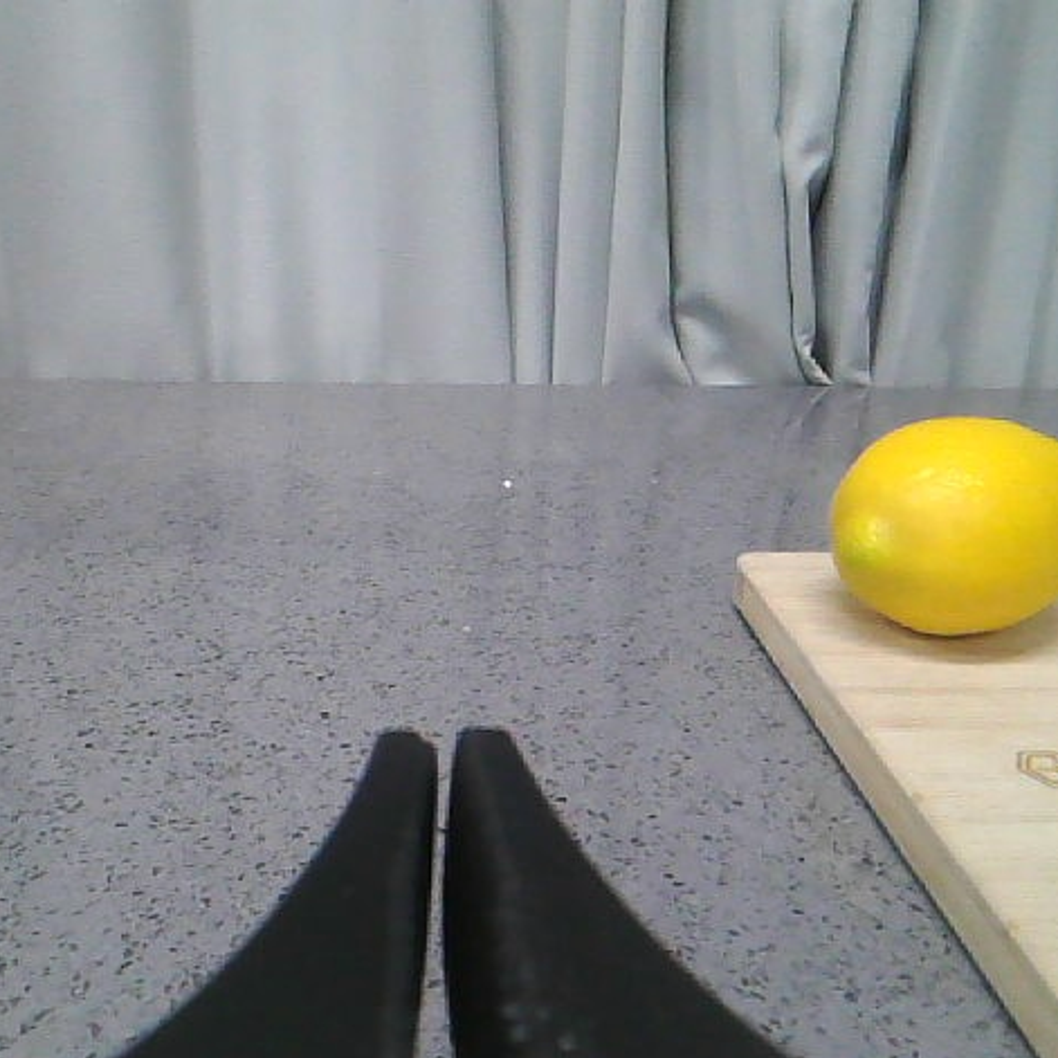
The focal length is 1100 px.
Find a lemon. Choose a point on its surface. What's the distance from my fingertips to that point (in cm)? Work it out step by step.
Where the fingertips would meet: at (442, 809), depth ~ 11.6 cm
Lemon: at (967, 515), depth ~ 30.6 cm
Forward = object depth - fingertip depth = 30.6 - 11.6 = 19.0 cm
Right of the fingertips ~ 14.3 cm
Down from the fingertips ~ -2.7 cm
Distance = sqrt(forward**2 + right**2 + down**2) = sqrt(19.0**2 + 14.3**2 + (-2.7)**2) = 23.9 cm
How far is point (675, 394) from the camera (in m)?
0.690
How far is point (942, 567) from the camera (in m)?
0.307
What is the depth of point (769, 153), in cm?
65.0
